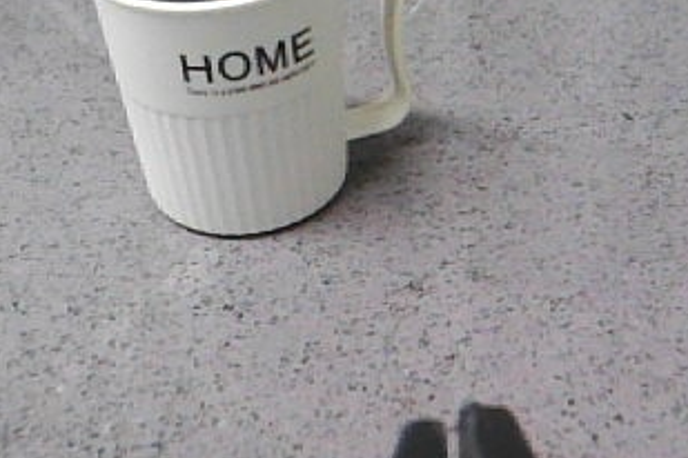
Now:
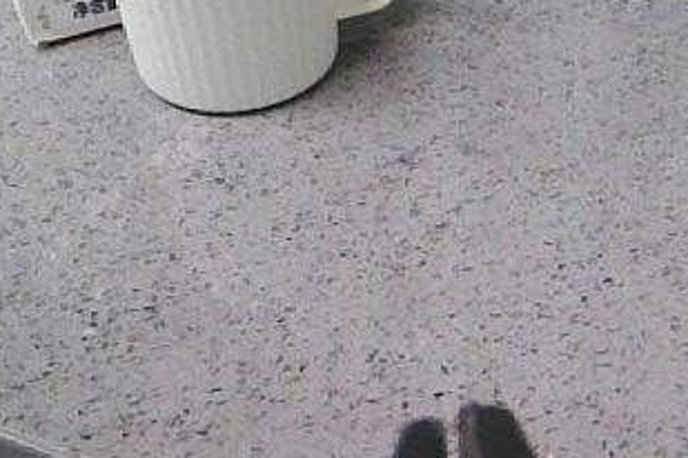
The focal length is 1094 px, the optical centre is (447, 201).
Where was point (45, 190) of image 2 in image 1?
[54, 317]
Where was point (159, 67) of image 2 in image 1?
[170, 192]
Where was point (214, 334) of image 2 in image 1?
out of view
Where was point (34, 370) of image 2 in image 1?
out of view
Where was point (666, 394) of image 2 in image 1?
out of view
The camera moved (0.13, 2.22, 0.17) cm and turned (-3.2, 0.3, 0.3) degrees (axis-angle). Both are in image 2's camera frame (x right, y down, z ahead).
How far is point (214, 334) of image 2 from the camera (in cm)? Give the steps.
In image 1: out of view, so can't triangulate
Depth by eye ≈ 31.8 cm
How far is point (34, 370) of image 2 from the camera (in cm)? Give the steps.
In image 1: out of view, so can't triangulate
Depth by eye ≈ 30.9 cm
